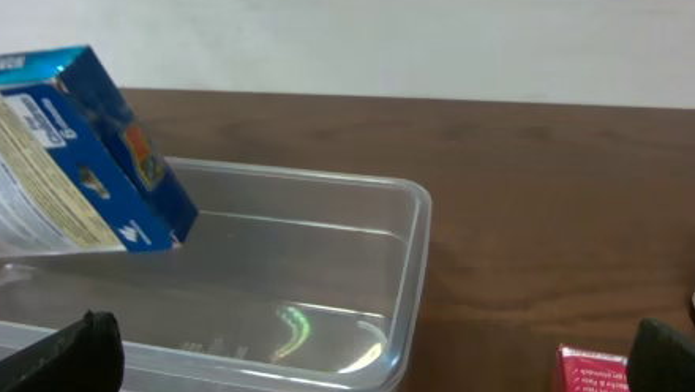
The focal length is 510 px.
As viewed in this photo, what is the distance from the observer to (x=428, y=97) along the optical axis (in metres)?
0.587

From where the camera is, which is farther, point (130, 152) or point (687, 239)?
point (687, 239)

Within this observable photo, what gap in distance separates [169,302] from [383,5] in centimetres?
36.7

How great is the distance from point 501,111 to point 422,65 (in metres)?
0.103

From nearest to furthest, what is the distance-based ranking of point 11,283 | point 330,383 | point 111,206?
point 330,383, point 111,206, point 11,283

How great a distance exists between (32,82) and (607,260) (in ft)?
1.170

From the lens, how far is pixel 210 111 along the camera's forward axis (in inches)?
23.08

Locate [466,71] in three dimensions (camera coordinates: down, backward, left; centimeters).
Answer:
(-13.9, -56.2, -13.4)

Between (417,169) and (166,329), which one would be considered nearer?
(166,329)

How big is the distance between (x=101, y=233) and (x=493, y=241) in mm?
263

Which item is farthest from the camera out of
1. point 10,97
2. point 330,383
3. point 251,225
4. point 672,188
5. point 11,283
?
point 672,188

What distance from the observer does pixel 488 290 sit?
341mm

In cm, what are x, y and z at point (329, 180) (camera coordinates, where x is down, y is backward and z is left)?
(-0.8, -27.9, 0.9)

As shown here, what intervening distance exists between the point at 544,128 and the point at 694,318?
26.2 cm

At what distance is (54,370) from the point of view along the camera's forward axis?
0.260 ft

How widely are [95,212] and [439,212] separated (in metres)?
0.259

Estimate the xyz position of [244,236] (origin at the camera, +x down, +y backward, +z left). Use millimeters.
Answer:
(24, -319, 63)

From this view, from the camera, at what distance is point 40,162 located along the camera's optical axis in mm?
227

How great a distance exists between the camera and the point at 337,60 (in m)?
0.580

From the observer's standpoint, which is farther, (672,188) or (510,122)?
(510,122)

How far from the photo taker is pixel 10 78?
20.3cm

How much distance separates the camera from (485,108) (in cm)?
56.9

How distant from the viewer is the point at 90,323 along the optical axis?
0.090 metres
